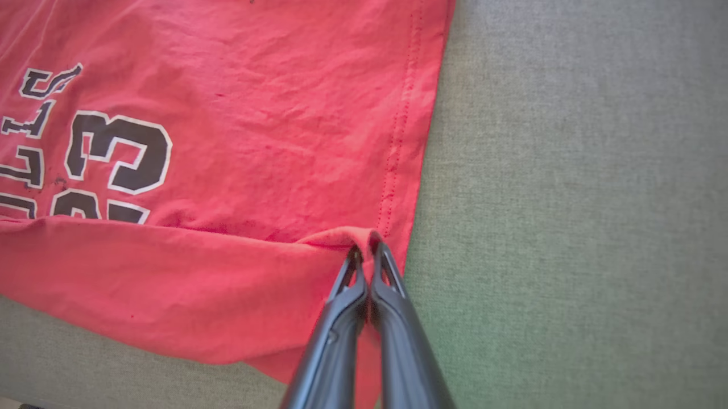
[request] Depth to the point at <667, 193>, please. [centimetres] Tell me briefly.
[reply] From the viewpoint of this photo, the point at <667, 193> is 12.5 cm away.
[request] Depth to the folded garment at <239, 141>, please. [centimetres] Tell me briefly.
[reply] From the viewpoint of this photo, the folded garment at <239, 141> is 15.0 cm away.
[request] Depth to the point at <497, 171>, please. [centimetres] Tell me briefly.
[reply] From the viewpoint of this photo, the point at <497, 171> is 13.9 cm away.
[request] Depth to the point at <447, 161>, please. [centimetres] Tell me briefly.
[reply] From the viewpoint of this photo, the point at <447, 161> is 14.4 cm away.
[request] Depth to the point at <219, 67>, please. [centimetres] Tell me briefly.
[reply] From the viewpoint of this photo, the point at <219, 67> is 15.8 cm away.
